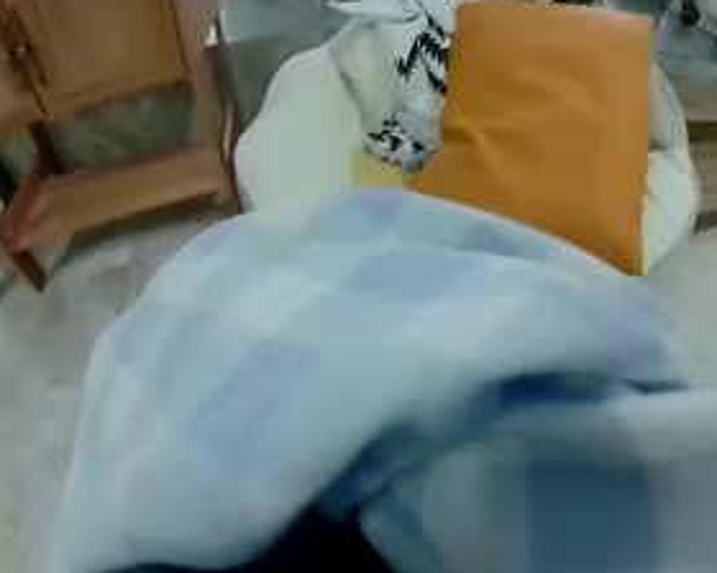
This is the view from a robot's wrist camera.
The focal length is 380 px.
**Question:** How far does the spot at pixel (654, 172) lie from the point of view of this shot? Use a full sentence.
**Answer:** The camera sees the spot at pixel (654, 172) at a depth of 53.0 centimetres.

**Question:** Depth to the spot at pixel (316, 29), please. Use a full sentence.
**Answer:** The spot at pixel (316, 29) appears at a camera distance of 101.0 centimetres.

**Question:** Checking: how far is the spot at pixel (521, 193) from my camera right now? Use a full sentence.
**Answer:** From the viewpoint of this photo, the spot at pixel (521, 193) is 53.9 centimetres away.

**Question:** What is the distance between the camera and the spot at pixel (349, 111)? Use a full sentence.
**Answer:** The z-distance from the camera to the spot at pixel (349, 111) is 85.4 centimetres.

**Question:** Which is at less depth: the spot at pixel (631, 180) or the spot at pixel (692, 318)? Use a full sentence.
**Answer:** Of the spot at pixel (631, 180) and the spot at pixel (692, 318), nearest the camera position is the spot at pixel (631, 180).

**Question:** Guess how far the spot at pixel (636, 249) is from the lens. Use a full sentence.
**Answer:** From the look of it, the spot at pixel (636, 249) is 47.4 centimetres from the camera.

**Question:** If you stretched a string from the spot at pixel (349, 111) straight to the spot at pixel (636, 249), how long would it be? Use a full sentence.
**Answer:** The real-world distance between the spot at pixel (349, 111) and the spot at pixel (636, 249) is approximately 66.8 centimetres.

